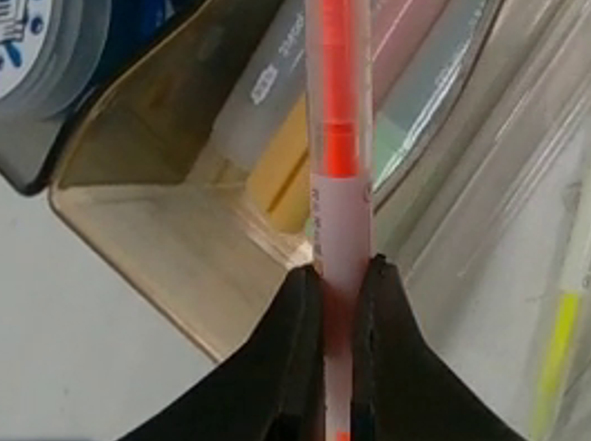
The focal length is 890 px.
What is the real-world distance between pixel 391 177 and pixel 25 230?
0.527 ft

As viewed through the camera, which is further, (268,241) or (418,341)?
(268,241)

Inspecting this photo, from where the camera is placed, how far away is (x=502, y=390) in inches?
10.27

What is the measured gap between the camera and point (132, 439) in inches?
3.21

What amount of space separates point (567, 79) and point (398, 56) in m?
0.05

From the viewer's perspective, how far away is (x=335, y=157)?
129mm

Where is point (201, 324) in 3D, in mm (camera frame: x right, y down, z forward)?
(-24, 27, 238)

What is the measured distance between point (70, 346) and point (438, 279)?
0.483 ft

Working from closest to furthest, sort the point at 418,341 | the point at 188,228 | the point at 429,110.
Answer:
the point at 418,341, the point at 429,110, the point at 188,228

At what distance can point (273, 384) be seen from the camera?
9.5 cm

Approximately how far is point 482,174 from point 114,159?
108 mm

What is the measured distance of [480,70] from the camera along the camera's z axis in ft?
0.82

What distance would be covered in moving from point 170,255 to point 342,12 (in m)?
0.15

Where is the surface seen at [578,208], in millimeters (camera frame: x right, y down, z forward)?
(79, -3, 241)

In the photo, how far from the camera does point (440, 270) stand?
0.878ft

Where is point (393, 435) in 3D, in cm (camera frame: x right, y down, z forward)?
(0.9, 1.9, 7.9)

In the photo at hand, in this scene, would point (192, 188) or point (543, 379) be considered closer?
point (543, 379)

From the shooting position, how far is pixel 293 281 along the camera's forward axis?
0.447 feet

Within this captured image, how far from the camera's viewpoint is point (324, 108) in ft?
0.42

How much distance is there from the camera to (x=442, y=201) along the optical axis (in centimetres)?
26.5

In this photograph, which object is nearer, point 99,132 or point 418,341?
point 418,341

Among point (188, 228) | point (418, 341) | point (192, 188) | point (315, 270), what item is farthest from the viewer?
point (192, 188)

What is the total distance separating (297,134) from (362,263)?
133 mm
